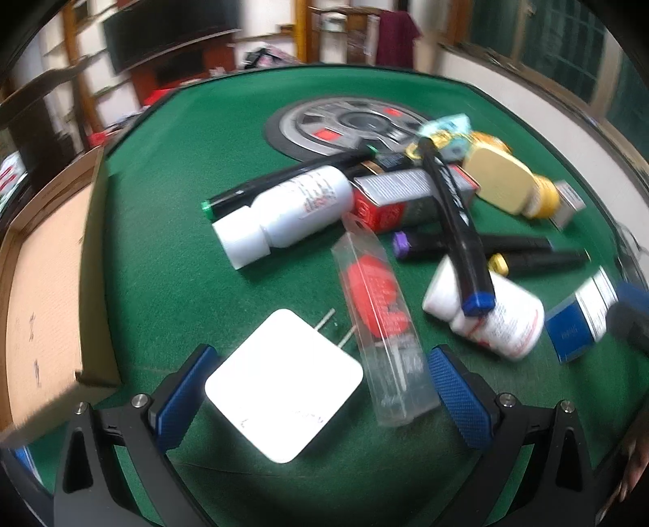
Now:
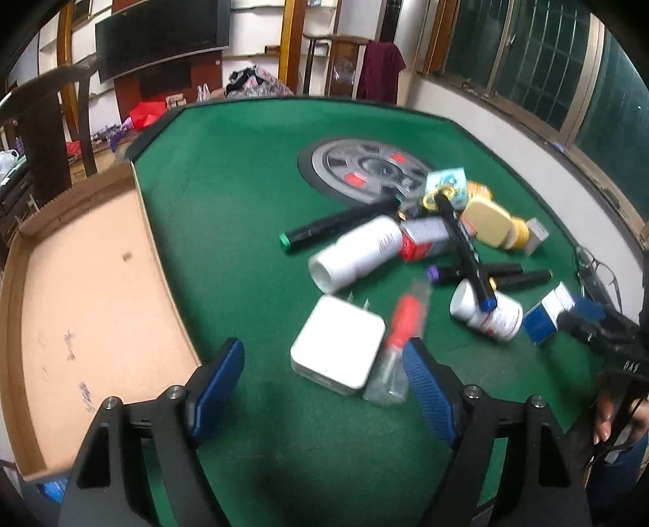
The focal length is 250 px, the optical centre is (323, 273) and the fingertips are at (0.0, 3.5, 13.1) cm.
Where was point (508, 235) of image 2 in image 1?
[529, 197]
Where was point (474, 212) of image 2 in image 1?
[481, 164]
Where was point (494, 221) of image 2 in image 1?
[508, 176]
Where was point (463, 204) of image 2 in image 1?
[462, 153]
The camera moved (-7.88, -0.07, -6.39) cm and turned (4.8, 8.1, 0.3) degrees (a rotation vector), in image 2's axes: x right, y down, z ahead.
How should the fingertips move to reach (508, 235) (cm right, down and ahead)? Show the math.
In image 1: (529, 197)
Lens distortion: too large to triangulate
Depth by eye ≈ 22.6 cm
Right of the camera ≈ 21.1 cm
Down from the camera ≈ -4.3 cm
Offset = (right, down, depth) − fingertips = (21.1, -4.3, 22.6) − (0.0, 3.5, 13.1) = (21.1, -7.8, 9.5) cm
Between the fingers? no
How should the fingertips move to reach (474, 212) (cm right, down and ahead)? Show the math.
In image 1: (481, 164)
Lens distortion: too large to triangulate
Depth by eye ≈ 23.6 cm
Right of the camera ≈ 16.9 cm
Down from the camera ≈ -6.8 cm
Offset = (right, down, depth) − fingertips = (16.9, -6.8, 23.6) − (0.0, 3.5, 13.1) = (16.9, -10.3, 10.5) cm
Between the fingers? no
